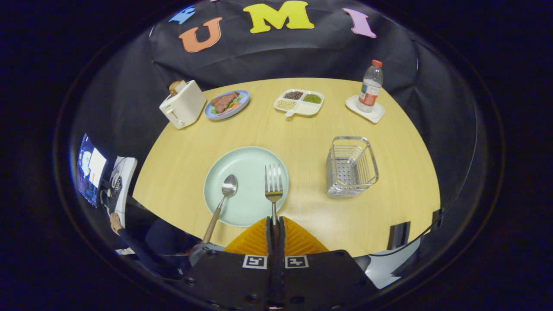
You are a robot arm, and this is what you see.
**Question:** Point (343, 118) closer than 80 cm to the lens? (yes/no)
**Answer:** yes

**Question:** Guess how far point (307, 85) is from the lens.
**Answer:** approximately 53.7 cm

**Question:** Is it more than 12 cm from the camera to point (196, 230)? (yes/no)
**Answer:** yes

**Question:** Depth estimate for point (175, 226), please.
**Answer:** approximately 26.9 cm

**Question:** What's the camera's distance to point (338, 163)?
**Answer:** approximately 30.3 cm

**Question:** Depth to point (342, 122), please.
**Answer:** approximately 37.8 cm

